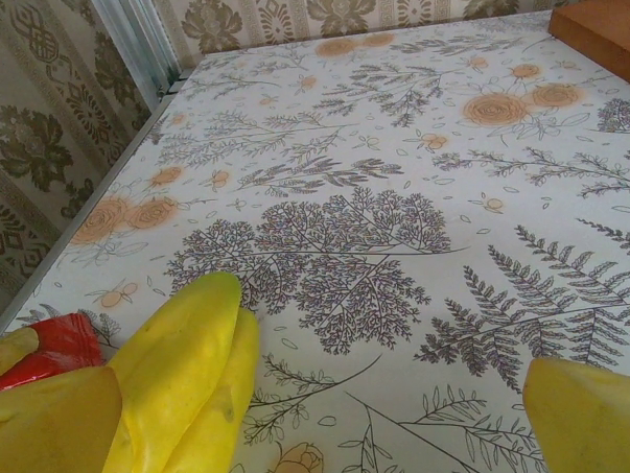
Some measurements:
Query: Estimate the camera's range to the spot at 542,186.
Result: Close to 8.7 in.
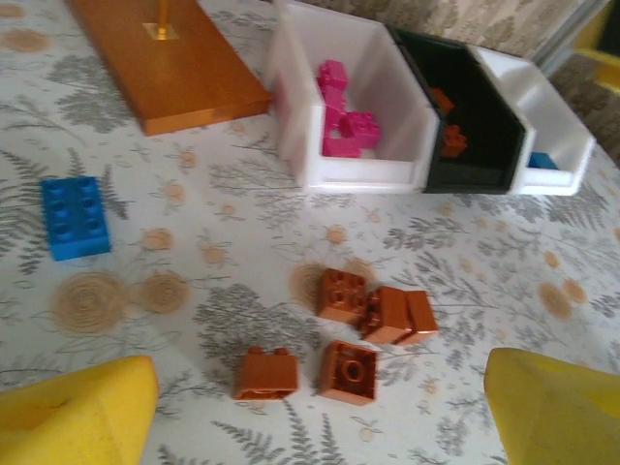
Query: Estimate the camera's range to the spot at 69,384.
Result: Close to 3.0 in.
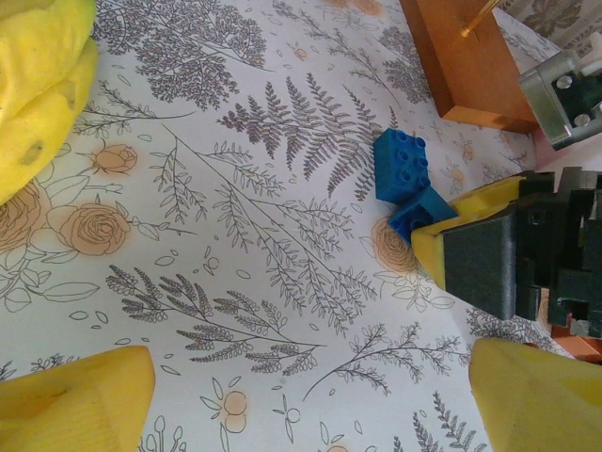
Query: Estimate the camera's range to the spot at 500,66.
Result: Close to 14.4 in.
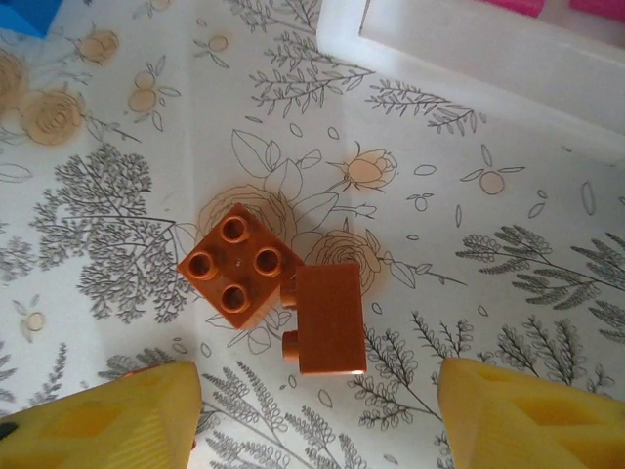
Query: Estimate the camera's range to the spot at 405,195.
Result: Close to 5.8 in.
